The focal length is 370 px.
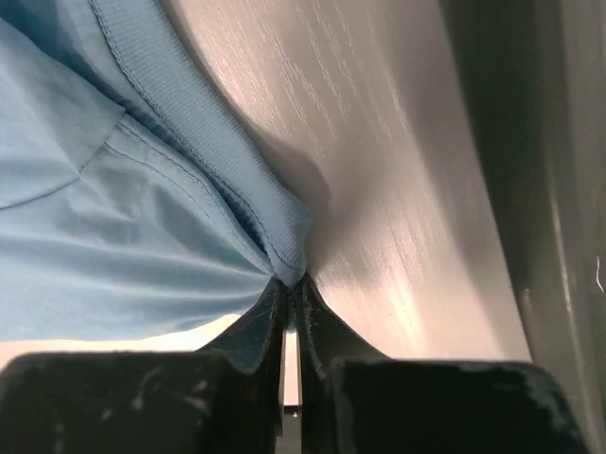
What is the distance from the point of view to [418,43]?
8.9cm

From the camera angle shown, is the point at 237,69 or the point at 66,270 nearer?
the point at 237,69

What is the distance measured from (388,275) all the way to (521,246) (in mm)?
46

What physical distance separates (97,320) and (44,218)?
6.6 cm

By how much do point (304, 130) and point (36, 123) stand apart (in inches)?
3.24

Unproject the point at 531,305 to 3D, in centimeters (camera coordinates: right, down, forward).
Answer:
(8.5, 2.8, 13.7)

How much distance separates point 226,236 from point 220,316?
4.8cm

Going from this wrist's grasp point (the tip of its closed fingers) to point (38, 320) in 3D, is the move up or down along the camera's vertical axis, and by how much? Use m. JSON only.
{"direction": "down", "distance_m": 0.027}

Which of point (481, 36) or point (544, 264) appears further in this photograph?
point (544, 264)

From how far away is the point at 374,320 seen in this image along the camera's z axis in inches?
6.27

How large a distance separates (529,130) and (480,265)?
0.051 metres

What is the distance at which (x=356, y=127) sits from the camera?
0.105m

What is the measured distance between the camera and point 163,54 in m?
0.100

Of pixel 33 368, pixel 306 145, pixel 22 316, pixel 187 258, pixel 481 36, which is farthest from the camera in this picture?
pixel 22 316

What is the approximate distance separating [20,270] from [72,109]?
95 millimetres

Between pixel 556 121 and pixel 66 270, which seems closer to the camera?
pixel 556 121

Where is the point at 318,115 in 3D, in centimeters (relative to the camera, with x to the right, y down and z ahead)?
(0.4, -3.2, 10.5)

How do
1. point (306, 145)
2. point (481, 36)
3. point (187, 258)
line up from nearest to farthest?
1. point (481, 36)
2. point (306, 145)
3. point (187, 258)

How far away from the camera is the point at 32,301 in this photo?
0.594 feet

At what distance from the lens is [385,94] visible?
9.8 centimetres

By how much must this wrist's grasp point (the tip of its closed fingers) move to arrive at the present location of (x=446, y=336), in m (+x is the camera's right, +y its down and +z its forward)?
(0.065, 0.025, 0.009)

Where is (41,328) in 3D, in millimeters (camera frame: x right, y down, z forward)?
(-143, 54, 200)

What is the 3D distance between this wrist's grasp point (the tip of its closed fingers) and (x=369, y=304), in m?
0.033

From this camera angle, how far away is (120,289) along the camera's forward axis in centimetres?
16.0

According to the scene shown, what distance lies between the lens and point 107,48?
0.101 metres

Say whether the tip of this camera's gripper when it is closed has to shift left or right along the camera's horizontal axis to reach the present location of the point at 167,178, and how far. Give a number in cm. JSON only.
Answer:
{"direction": "left", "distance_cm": 4.2}

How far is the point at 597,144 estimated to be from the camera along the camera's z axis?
96 millimetres
